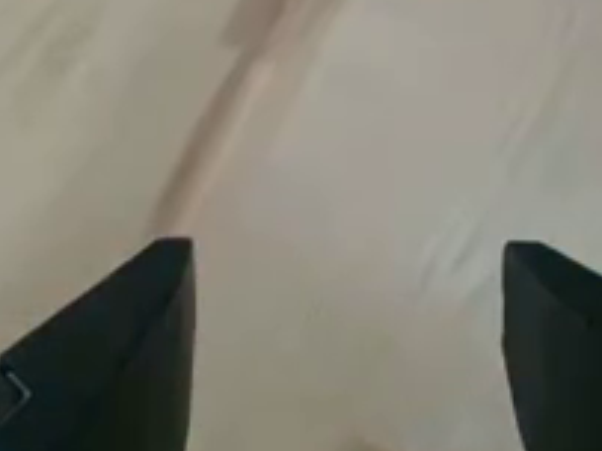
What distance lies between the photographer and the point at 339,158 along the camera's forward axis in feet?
0.735

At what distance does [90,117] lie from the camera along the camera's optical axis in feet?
0.742

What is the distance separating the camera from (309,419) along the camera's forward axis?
0.717 ft

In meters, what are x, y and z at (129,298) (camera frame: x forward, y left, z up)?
(0.090, 0.016, -0.007)

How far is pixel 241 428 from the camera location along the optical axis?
219 mm

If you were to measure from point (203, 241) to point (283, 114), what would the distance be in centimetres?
3.5

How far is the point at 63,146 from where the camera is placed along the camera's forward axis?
22.6 cm

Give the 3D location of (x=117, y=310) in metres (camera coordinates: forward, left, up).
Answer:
(0.086, 0.016, -0.007)

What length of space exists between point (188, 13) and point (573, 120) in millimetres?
94

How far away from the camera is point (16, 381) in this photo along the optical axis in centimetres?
7.2

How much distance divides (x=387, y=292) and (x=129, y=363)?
14.8 cm

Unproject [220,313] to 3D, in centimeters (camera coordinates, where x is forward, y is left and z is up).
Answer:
(22.1, 1.8, -1.9)

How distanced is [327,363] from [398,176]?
0.148 ft

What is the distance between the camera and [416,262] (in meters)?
0.221

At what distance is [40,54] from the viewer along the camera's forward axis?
0.748 ft

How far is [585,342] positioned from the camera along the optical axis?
0.086 metres

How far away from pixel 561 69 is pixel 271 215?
0.249 ft
